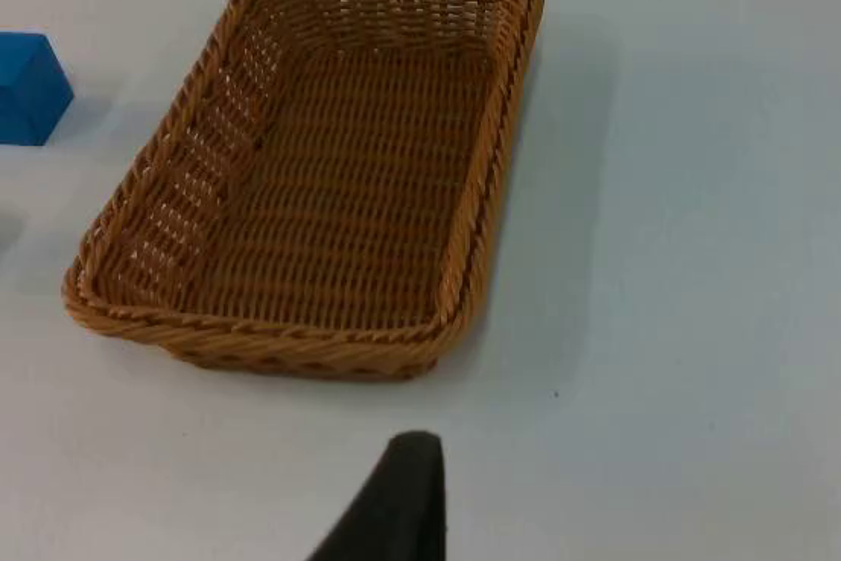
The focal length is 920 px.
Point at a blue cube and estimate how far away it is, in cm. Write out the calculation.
Position in the image: (35, 90)
Opposite edges: (36, 34), (36, 145)
Size in pixels = 145 − 34 = 111 px
Actual size ≈ 6.7 cm
Depth = focal length × actual size / size in pixels = 920 × 6.7 / 111 = 55.5 cm
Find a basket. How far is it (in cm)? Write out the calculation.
Position in the image: (298, 227)
Opposite edges: (160, 125), (502, 193)
Size in pixels = √((502 − 160)² + (193 − 125)²) = 349 px
Actual size ≈ 19.0 cm
Depth = focal length × actual size / size in pixels = 920 × 19.0 / 349 = 50.1 cm
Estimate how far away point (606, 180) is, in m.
0.54
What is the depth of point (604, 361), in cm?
46.0
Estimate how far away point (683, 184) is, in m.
0.54
